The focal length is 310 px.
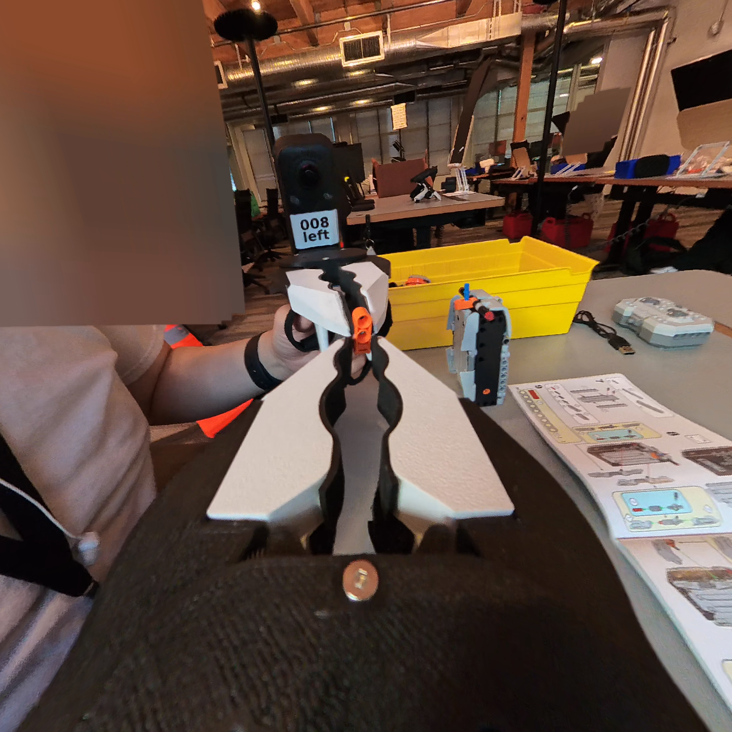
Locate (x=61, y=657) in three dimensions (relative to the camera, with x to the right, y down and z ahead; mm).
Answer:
(-172, 164, 173)

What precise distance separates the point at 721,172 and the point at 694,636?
105.26 inches

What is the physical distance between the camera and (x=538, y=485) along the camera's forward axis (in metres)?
0.069

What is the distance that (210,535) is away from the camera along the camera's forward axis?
6.0 cm

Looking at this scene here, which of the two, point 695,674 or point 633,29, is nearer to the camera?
point 695,674

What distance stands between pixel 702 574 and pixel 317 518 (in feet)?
0.791

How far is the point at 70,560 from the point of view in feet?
0.608

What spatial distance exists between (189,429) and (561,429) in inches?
47.73

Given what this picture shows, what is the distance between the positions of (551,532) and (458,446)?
0.084ft

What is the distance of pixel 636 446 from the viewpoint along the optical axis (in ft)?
0.820

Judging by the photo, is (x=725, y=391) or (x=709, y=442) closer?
(x=709, y=442)

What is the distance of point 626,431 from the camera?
0.271 m

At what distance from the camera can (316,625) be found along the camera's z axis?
1.78 inches

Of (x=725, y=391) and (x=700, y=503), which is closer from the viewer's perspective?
(x=700, y=503)

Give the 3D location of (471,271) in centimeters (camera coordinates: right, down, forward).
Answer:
(20.1, -17.9, 58.4)

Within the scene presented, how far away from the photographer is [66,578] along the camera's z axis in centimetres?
18.0

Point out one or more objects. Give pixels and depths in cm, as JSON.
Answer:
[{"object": "grey table", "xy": [673, 364], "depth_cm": 35.4}]

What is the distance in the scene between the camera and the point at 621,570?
7.44 inches
